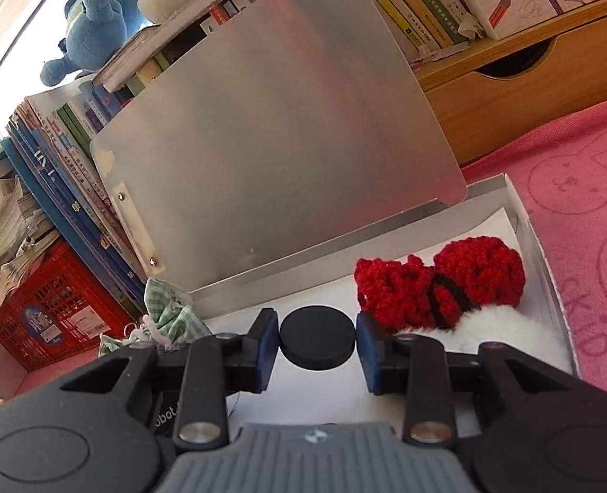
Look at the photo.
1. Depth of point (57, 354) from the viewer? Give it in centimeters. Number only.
52.2
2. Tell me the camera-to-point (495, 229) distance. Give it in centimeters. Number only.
21.5
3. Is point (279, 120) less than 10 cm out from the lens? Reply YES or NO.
NO
